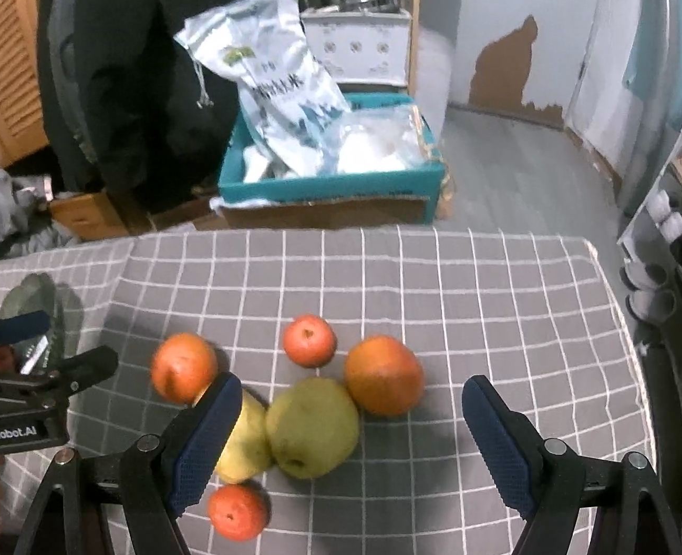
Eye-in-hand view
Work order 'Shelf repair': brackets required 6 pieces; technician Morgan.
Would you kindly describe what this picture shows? Several round fruits rest on a checked cloth between dark gripper fingers, with a bin holding bags and other household items in the background.
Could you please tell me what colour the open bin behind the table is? The bin is teal.
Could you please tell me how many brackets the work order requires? The work order requires 6 pieces.
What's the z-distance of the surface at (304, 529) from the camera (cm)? About 19.2 cm.
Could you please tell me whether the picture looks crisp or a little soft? The picture looks a little soft and grainy.
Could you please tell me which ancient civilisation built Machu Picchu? The Inca
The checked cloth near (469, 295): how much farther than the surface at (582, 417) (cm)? About 9.4 cm.
